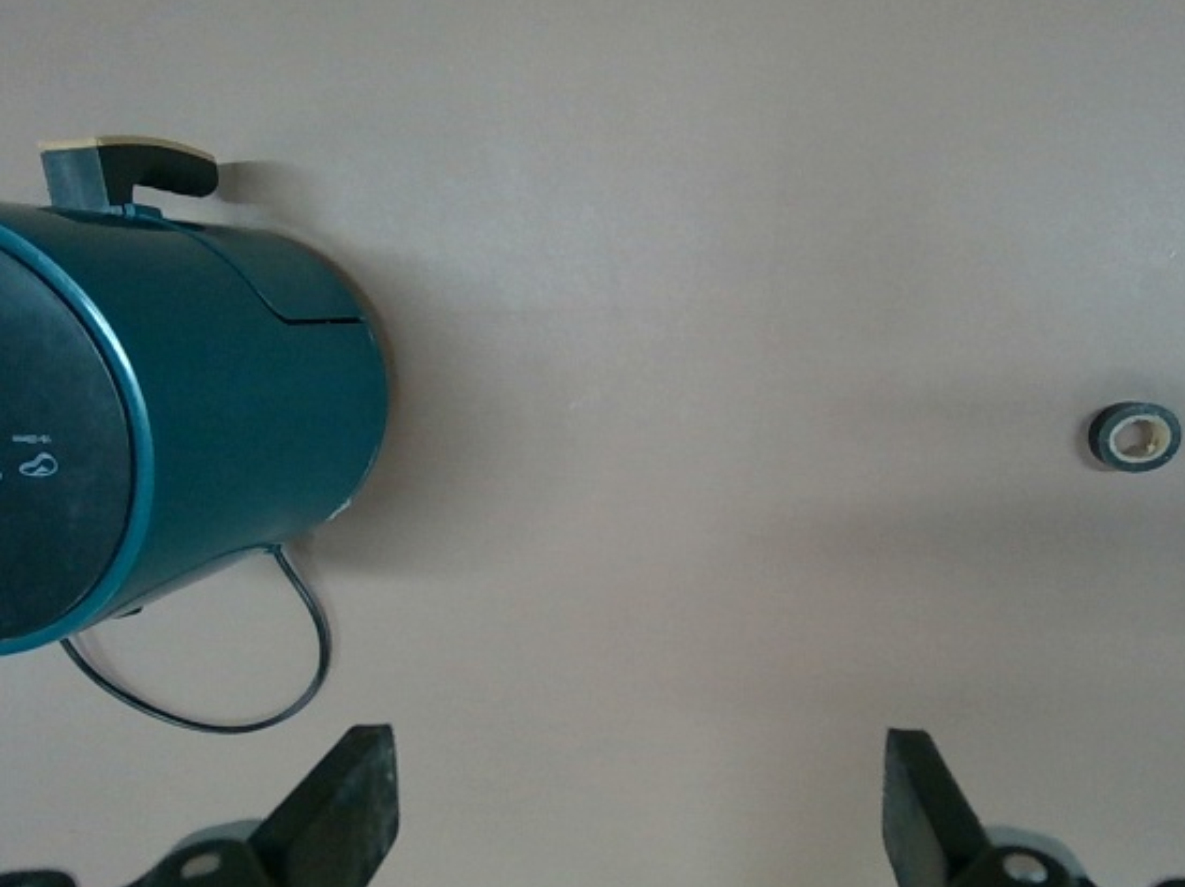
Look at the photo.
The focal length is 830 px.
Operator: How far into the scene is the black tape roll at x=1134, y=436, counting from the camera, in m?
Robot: 0.586
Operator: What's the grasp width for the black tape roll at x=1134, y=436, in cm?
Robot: 6.2
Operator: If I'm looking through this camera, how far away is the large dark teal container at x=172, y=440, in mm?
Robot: 393
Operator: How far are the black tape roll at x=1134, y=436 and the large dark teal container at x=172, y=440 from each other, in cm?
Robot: 59.4
